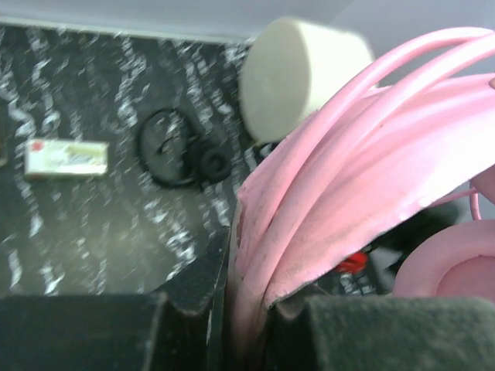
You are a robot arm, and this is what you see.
1. Pushed sideways the short way to the frame's border, which border does the bulky pink over-ear headset hit, right or left?
right
2. Consider two statements: the bulky pink over-ear headset is to the right of the black headphones, and the bulky pink over-ear headset is to the left of the black headphones. Which statement fails, the second claim or the first claim?
the second claim
3. If the camera fired its flash, would the bulky pink over-ear headset catch less of that light than the black headphones?
no
